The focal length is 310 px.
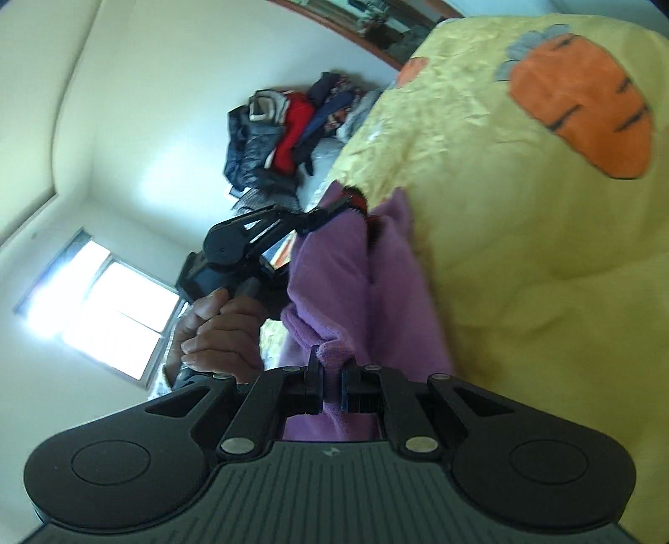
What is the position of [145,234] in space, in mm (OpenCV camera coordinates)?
(-2113, -541, 3043)

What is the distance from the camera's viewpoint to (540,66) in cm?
16.3

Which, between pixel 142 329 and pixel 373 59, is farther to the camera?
pixel 142 329

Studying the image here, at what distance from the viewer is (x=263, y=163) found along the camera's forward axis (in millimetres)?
2027

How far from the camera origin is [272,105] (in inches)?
75.82

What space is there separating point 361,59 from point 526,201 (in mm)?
2429

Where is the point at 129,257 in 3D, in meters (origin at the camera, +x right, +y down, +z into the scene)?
(-2.130, -0.258, 2.771)

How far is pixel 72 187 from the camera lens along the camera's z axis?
7.819ft

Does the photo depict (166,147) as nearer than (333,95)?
No

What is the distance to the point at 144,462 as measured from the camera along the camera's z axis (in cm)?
4.5

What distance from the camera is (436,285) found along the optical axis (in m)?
0.199

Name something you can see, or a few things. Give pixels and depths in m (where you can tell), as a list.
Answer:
- yellow bedspread (522, 272): 0.136 m
- bright window (100, 301)

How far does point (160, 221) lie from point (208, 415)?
3.577 meters

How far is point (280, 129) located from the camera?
1825mm

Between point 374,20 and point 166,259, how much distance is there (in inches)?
149.34

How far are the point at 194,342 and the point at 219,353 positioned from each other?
0.078 feet

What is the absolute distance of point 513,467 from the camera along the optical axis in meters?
0.045

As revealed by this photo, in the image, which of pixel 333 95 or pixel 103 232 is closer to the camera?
pixel 333 95
